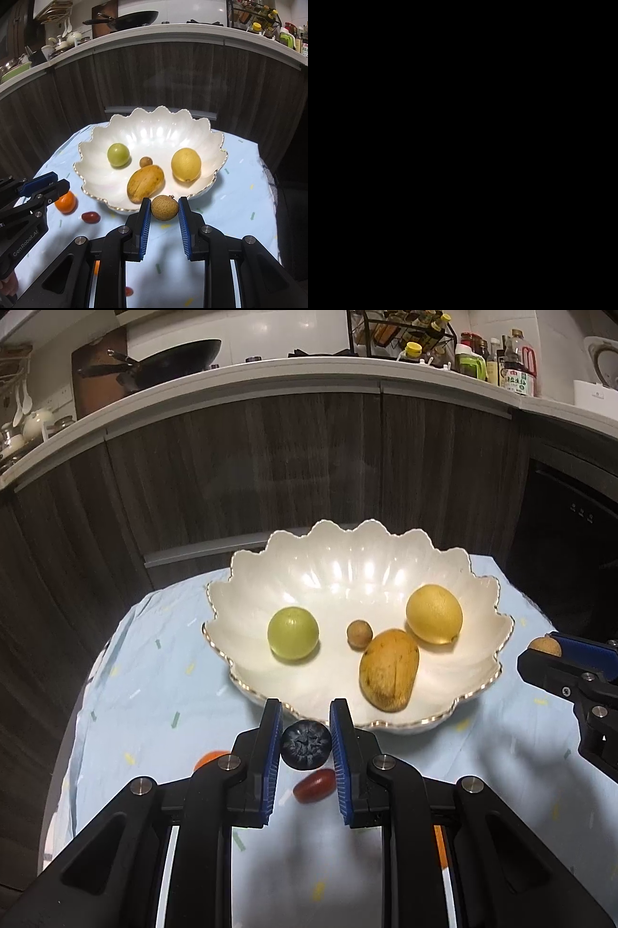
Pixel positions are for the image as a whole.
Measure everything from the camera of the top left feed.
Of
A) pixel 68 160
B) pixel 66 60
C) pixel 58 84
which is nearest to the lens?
pixel 68 160

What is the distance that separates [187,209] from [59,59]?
0.968m

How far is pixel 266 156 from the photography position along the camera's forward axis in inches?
23.91

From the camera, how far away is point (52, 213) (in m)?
0.224

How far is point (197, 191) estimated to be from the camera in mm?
213

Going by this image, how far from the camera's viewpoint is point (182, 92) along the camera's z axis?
578 millimetres

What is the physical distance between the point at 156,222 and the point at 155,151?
0.170 meters

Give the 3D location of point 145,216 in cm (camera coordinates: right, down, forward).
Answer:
(-0.6, 3.9, 8.5)

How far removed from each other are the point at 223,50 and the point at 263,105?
283 mm

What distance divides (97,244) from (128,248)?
18 mm

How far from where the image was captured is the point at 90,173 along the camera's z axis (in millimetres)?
255

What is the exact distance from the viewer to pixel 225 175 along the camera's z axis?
0.862 ft

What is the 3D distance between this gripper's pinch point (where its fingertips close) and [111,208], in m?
0.077

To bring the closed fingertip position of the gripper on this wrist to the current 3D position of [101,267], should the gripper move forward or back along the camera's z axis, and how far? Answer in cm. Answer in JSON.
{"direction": "back", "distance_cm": 8.3}

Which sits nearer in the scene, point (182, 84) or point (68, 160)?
point (68, 160)

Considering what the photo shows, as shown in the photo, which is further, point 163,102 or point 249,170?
point 163,102

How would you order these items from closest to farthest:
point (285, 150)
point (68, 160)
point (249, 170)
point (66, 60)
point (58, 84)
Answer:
point (249, 170) → point (68, 160) → point (285, 150) → point (66, 60) → point (58, 84)

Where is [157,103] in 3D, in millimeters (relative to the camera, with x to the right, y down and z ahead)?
(15, -235, 651)

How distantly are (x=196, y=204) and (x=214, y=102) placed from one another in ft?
1.600

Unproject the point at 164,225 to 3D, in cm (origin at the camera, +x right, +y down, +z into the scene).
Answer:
(1.6, 10.8, 20.2)

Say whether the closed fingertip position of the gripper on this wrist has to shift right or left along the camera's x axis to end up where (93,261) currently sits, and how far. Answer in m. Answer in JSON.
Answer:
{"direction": "left", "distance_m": 0.044}

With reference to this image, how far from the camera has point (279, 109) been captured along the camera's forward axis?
1.438 feet

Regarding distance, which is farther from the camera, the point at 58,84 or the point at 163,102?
the point at 58,84

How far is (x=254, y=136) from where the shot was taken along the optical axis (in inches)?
22.57

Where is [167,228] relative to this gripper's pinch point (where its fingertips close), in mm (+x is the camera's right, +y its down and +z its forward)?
(9, 67, 71)

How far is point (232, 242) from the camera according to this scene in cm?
5.8

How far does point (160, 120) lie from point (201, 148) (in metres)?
0.131
